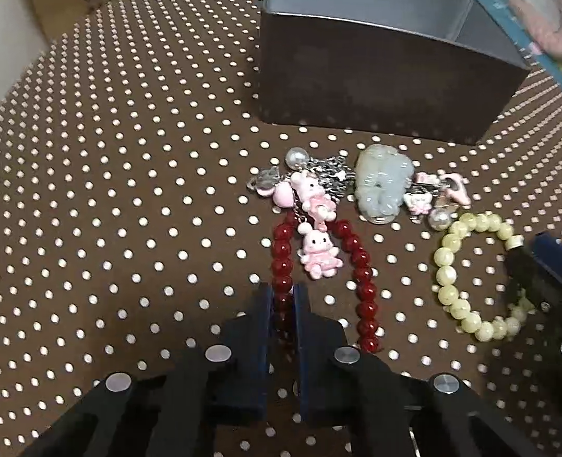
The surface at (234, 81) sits 190mm from the camera.
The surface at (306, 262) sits 141mm from the camera.
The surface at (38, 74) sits 191mm from the camera.
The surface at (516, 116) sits 204mm from the camera.
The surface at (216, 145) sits 168mm from the camera.
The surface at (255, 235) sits 148mm from the camera.
